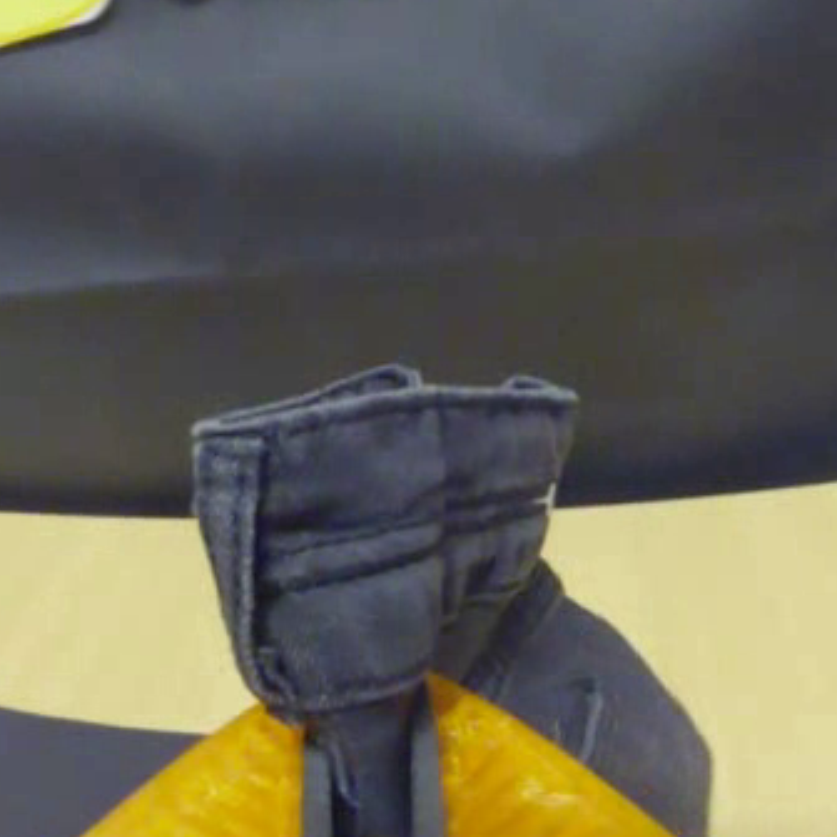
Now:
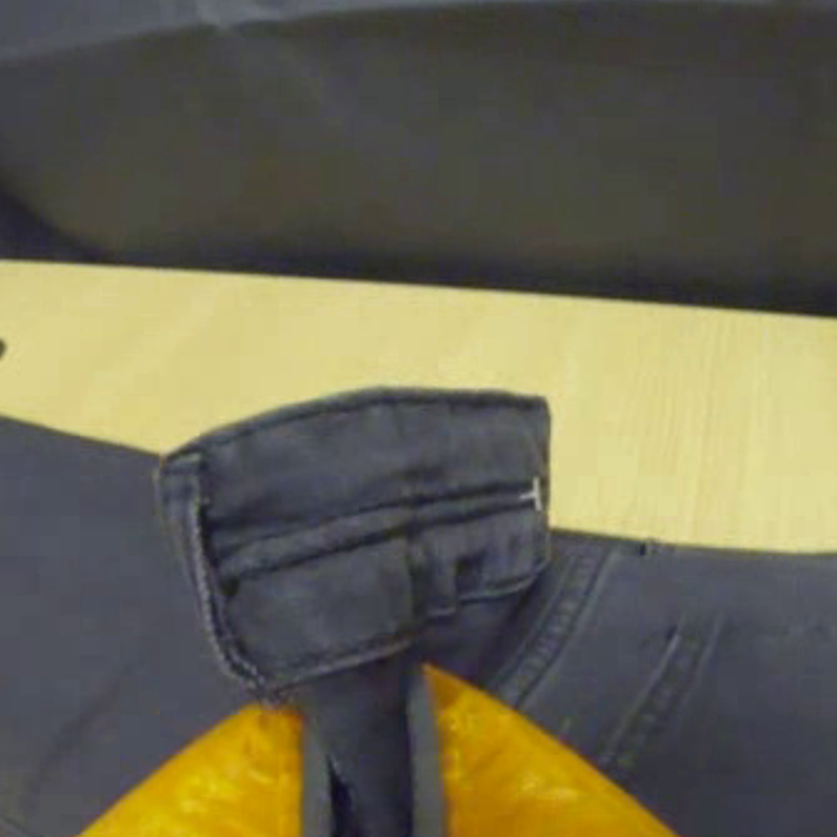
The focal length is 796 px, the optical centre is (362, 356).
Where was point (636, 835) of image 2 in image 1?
on the gripper
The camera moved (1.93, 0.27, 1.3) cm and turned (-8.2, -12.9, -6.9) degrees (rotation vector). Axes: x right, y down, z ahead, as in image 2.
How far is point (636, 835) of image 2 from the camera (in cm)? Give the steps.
In image 1: it moves with the camera, so can't triangulate
Estimated depth ≈ 8.2 cm
